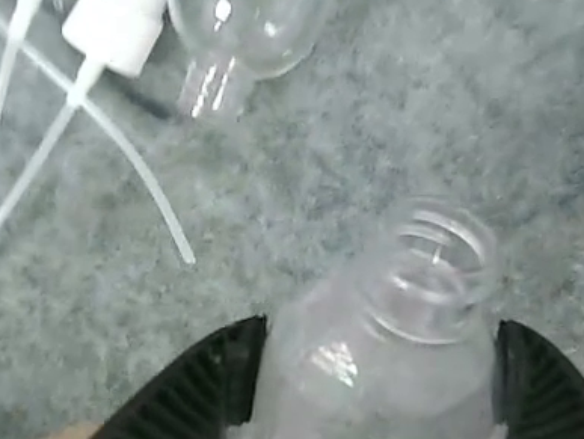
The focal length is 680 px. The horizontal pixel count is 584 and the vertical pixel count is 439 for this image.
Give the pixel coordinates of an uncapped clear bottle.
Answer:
[397, 352]

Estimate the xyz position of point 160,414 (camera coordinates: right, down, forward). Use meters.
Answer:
(-0.020, 0.029, 0.105)

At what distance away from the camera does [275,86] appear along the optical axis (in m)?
0.22

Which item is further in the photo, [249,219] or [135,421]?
[249,219]

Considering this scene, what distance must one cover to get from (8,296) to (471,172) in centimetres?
16.2

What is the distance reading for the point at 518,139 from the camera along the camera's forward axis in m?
0.22

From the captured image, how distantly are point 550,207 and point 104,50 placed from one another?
0.15 m

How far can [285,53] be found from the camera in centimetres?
21.3

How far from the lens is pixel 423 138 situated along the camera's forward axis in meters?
0.22

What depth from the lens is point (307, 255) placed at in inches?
9.19

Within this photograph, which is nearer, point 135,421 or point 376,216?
point 135,421

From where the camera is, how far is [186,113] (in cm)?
21.9

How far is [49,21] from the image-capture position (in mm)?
213

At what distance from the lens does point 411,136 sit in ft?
0.72

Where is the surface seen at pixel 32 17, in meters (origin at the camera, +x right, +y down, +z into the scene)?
(-0.077, -0.060, 0.212)

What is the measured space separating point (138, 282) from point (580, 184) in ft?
0.50
